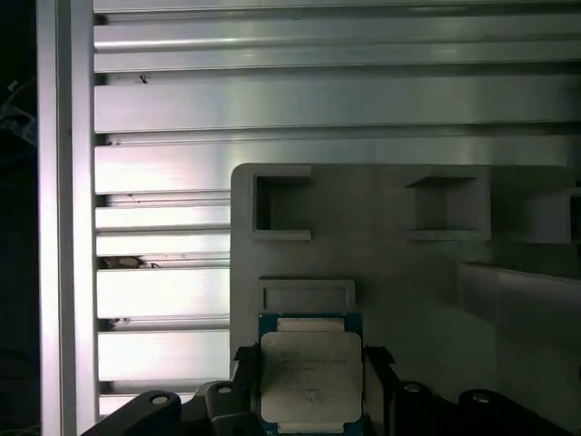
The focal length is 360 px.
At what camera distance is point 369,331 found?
22.3cm

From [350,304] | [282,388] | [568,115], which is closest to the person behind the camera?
[282,388]

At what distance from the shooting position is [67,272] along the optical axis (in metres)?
0.23

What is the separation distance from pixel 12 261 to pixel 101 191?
3.529 feet

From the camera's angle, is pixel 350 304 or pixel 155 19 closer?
pixel 350 304

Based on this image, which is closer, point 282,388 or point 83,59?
point 282,388

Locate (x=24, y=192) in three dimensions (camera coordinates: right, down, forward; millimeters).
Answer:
(-783, -89, 1043)

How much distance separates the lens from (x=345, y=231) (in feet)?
0.73

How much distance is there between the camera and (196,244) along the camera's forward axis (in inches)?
9.07

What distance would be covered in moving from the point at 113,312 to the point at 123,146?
0.11 metres

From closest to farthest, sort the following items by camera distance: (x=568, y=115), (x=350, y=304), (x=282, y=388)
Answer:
1. (x=282, y=388)
2. (x=350, y=304)
3. (x=568, y=115)

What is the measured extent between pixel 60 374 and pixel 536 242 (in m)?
0.30

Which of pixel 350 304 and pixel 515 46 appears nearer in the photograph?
pixel 350 304

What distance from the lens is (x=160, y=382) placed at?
23.0 centimetres

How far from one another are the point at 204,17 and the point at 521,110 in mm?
216

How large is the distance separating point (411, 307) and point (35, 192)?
116.8 centimetres

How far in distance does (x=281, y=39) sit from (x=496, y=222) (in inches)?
7.10

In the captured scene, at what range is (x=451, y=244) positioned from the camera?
0.22m

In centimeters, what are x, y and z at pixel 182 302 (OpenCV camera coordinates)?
(-6.9, 5.1, 22.9)

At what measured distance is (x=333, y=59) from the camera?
0.23 metres

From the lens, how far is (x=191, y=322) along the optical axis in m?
0.23

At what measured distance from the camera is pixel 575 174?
227mm

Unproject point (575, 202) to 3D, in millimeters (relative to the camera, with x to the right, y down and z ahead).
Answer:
(161, -12, 201)
